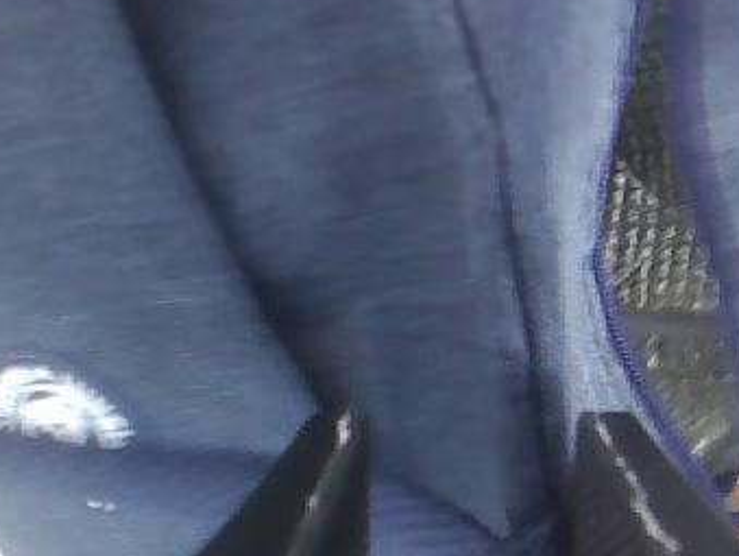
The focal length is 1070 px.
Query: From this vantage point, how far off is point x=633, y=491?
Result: 9.7 cm
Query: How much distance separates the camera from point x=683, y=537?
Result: 8.9 cm
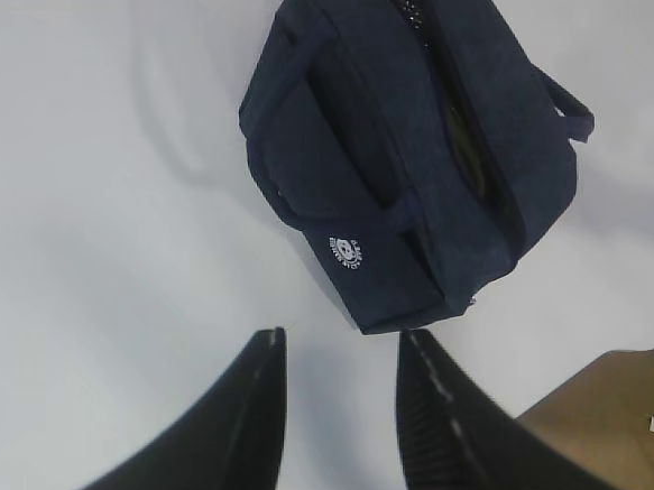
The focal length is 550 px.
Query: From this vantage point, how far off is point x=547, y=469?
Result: 7.1 cm
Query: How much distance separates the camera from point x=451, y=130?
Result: 32.0 cm
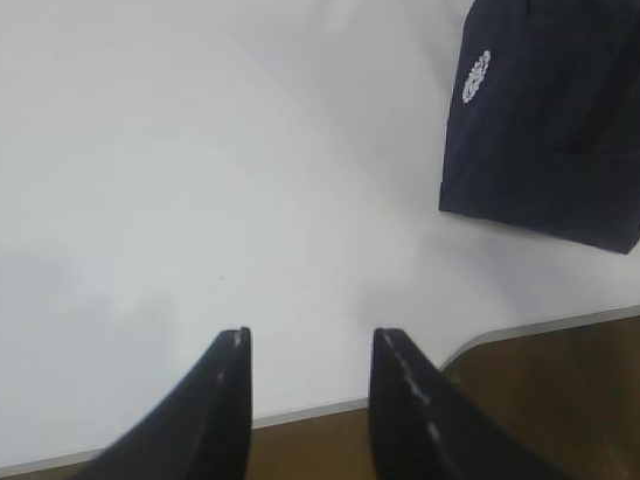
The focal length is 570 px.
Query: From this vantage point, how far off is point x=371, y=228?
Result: 38.9 cm
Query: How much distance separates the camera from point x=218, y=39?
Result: 49.8 cm
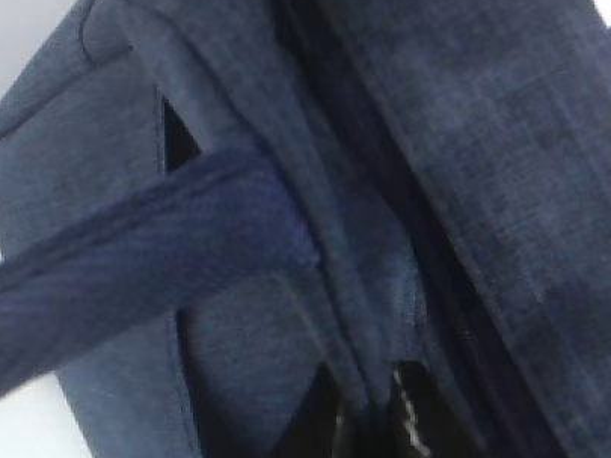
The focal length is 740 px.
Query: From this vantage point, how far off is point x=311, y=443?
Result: 9.0 cm
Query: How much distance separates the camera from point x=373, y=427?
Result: 9.9 cm
